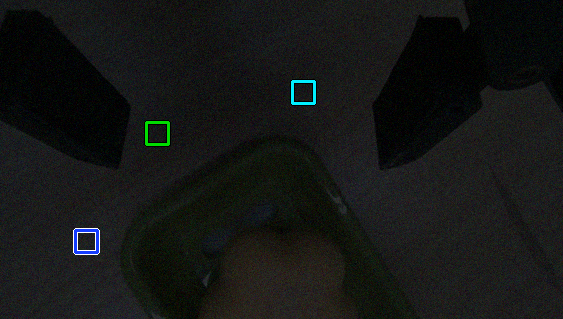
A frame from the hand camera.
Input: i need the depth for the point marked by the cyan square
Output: 6.5 inches
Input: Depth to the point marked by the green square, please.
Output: 5.9 inches
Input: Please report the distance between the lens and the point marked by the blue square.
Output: 5.4 inches
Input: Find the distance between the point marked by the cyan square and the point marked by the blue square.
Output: 5.3 inches
